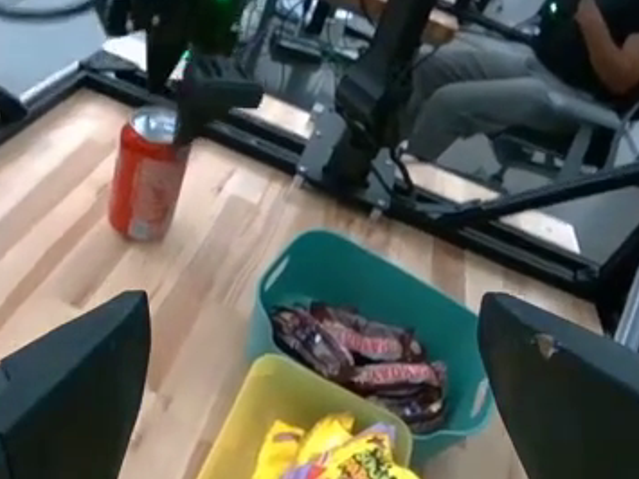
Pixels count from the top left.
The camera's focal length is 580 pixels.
**Question:** What's the range from the camera to the seated person near (x=625, y=18) (millimeters)? Tell me briefly.
**Answer:** About 1722 mm from the camera.

**Question:** How much is the distance from the point at (x=432, y=96) to the seated person near (x=625, y=18) (millimeters)? Answer in a sentence.
**Answer:** They're about 576 mm apart.

**Question:** Work out how far the point at (x=296, y=278) is from the point at (x=319, y=465). (Unit: millimeters) Tell me briefly.
**Answer:** Roughly 193 mm.

**Question:** What's the 3D distance the point at (x=20, y=89) to the point at (x=393, y=278) (millimeters)? Tell me briefly.
**Answer:** About 2128 mm.

**Question:** At what distance from the camera does the point at (x=296, y=278) appear (millimeters)? Answer in a sentence.
**Answer:** The depth is 559 mm.

**Question:** depth of the point at (x=319, y=465)
(Unit: millimeters) Tell me briefly.
**Answer:** 408 mm, roughly.

**Question:** How far does the point at (x=96, y=398) sit from the point at (x=551, y=103) (millimeters)? Answer in a sentence.
**Answer:** The distance is about 1855 mm.

**Question:** Given 4000 mm, is the point at (x=20, y=89) nearer the camera than that? Yes or no?
**Answer:** Yes

